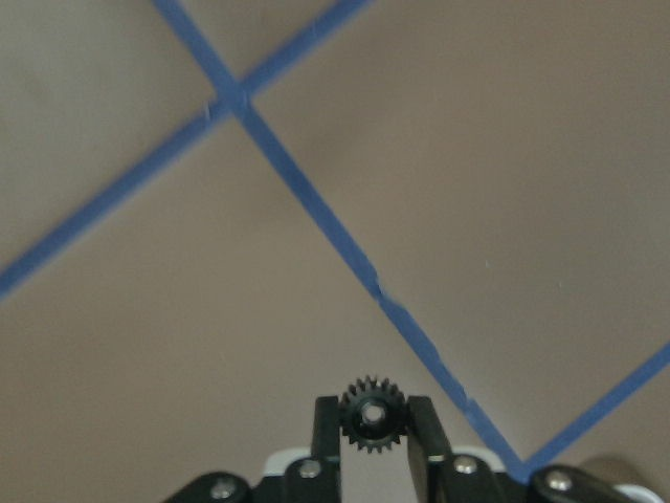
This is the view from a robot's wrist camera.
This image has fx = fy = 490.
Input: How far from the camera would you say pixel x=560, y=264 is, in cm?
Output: Its depth is about 26.0 centimetres.
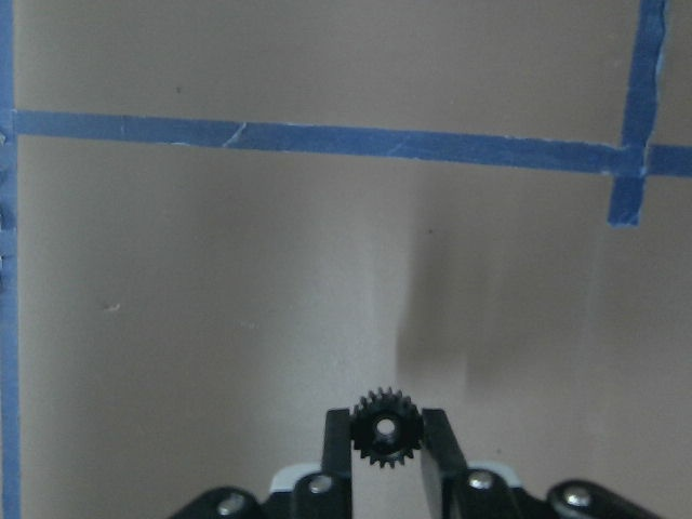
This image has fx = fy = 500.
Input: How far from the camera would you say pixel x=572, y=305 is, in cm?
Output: Its depth is about 17.5 centimetres.
